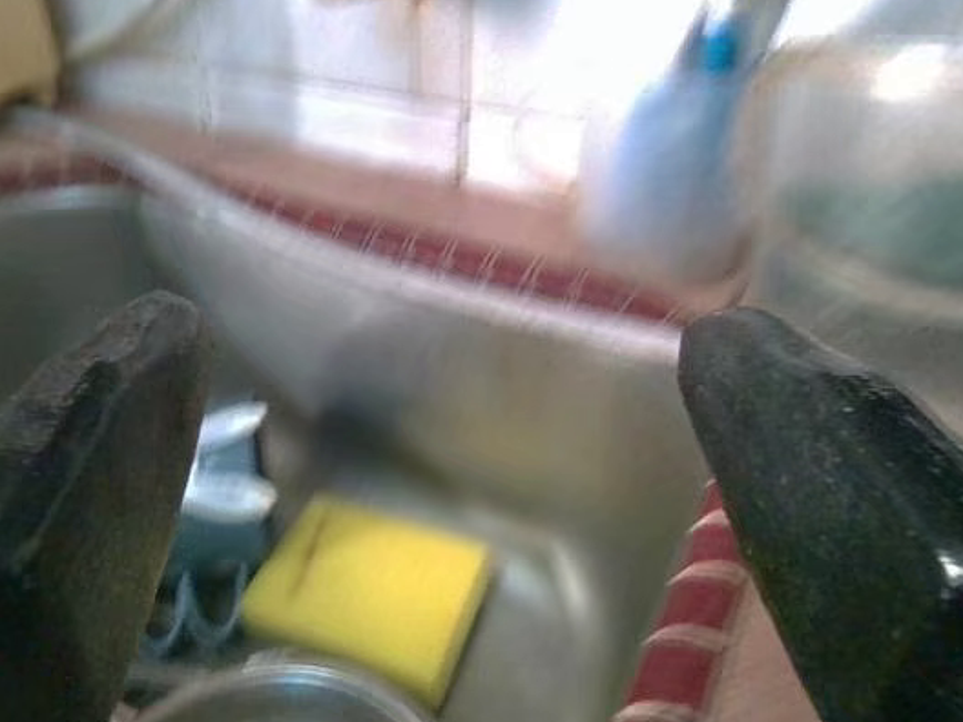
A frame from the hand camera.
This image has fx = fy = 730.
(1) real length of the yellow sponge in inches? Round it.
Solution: 4 inches
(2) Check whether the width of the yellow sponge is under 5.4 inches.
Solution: yes
